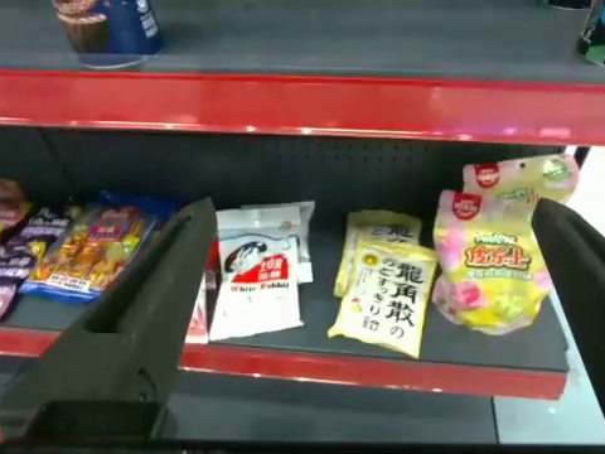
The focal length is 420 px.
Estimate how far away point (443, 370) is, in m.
0.584
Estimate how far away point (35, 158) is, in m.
0.769
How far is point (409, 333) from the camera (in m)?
0.592
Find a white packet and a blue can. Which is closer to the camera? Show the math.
White packet: at (259, 231), depth ≈ 69.1 cm
Blue can: at (112, 29), depth ≈ 27.7 cm
Compare the depths: 27.7 < 69.1
Closer: blue can
